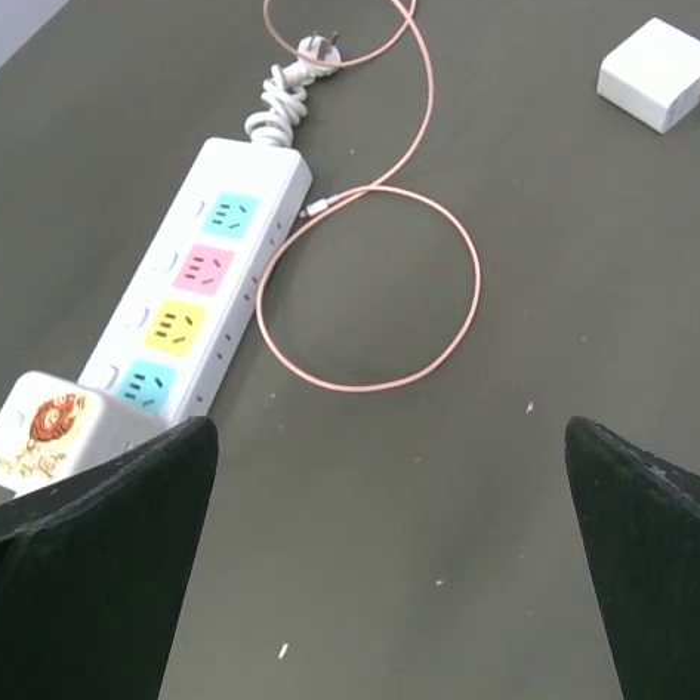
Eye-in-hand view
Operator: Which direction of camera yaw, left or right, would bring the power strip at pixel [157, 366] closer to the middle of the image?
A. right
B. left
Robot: B
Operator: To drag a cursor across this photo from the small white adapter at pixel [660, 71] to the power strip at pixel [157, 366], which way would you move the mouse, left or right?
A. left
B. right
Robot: A
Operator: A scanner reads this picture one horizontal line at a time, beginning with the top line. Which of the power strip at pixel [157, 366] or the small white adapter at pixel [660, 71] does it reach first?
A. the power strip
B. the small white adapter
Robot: B
